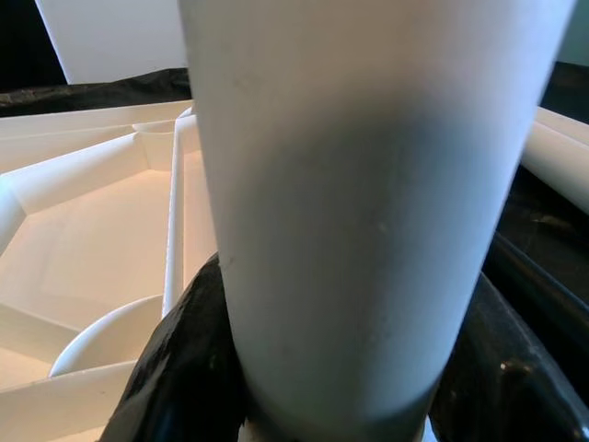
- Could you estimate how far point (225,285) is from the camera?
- 6.0 centimetres
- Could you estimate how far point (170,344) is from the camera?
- 6.0 centimetres
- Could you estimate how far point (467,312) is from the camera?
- 6.1 centimetres
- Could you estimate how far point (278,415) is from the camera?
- 6.2 centimetres
